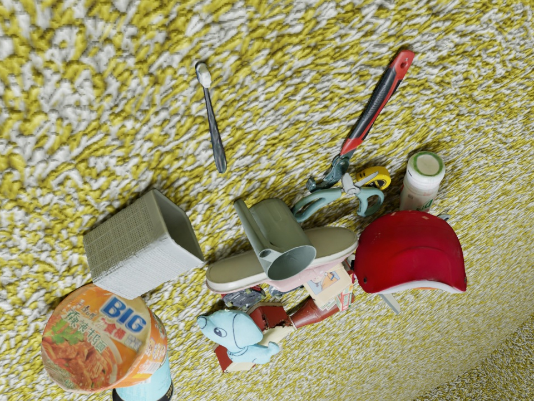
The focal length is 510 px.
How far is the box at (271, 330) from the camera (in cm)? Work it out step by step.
Edge pixels: (220, 366), (283, 308)
Real size ≈ 18.0 cm
Size in pixels = √((283 − 220)² + (366 − 308)²) = 86 px
Distance from the camera = focal length × real size / size in pixels = 510 × 18.0 / 86 = 106.7 cm
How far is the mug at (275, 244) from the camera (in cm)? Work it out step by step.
Edge pixels: (241, 199), (281, 280)
Real size ≈ 13.6 cm
Size in pixels = √((281 − 241)² + (280 − 199)²) = 90 px
Distance from the camera = focal length × real size / size in pixels = 510 × 13.6 / 90 = 77.1 cm
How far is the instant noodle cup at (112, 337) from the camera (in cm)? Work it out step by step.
Edge pixels: (42, 339), (167, 339)
Real size ≈ 18.2 cm
Size in pixels = 167 − 42 = 125 px
Distance from the camera = focal length × real size / size in pixels = 510 × 18.2 / 125 = 74.3 cm
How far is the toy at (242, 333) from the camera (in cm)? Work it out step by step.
Edge pixels: (214, 312), (264, 363)
Real size ≈ 13.8 cm
Size in pixels = √((264 − 214)² + (363 − 312)²) = 71 px
Distance from the camera = focal length × real size / size in pixels = 510 × 13.8 / 71 = 99.1 cm
